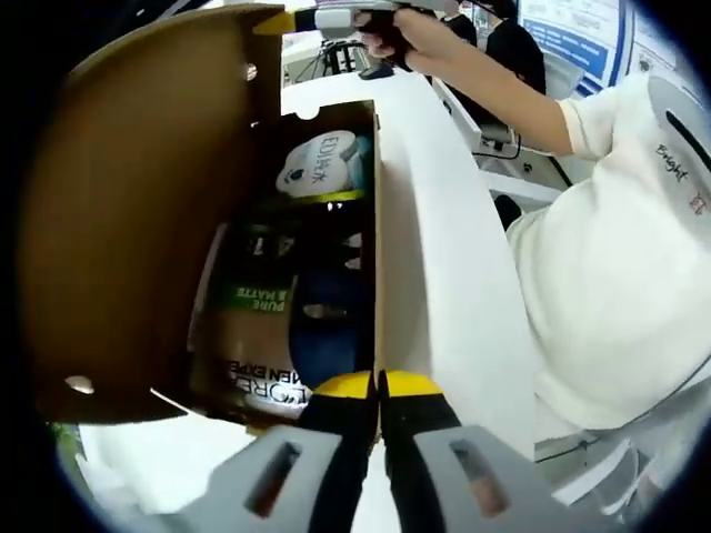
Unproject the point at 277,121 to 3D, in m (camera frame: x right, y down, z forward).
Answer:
(-0.111, -0.171, 0.215)

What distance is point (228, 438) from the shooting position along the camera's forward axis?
152 mm

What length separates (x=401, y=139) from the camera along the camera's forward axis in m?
0.31

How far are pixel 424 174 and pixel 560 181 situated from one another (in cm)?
144.2

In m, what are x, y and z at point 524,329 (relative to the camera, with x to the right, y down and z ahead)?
(0.137, 0.054, 0.173)

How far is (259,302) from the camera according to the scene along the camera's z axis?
139 millimetres

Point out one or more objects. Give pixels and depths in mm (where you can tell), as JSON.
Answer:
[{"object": "box", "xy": [376, 255], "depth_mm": 140}, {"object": "lid", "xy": [144, 211]}, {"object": "white pouch", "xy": [320, 166], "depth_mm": 192}, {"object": "white desk", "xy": [444, 278], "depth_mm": 204}]

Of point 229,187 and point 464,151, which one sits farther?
point 464,151

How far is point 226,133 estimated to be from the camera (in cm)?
17.0

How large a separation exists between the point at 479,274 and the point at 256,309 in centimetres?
18.8

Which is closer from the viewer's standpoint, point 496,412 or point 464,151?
point 496,412

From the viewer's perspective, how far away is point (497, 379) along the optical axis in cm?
15.9

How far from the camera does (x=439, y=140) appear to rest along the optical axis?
0.30 m

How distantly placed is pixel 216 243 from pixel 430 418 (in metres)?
0.20

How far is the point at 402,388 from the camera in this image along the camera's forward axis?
8.8cm

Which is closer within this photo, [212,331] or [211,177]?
[212,331]

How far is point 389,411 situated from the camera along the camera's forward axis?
0.240 feet
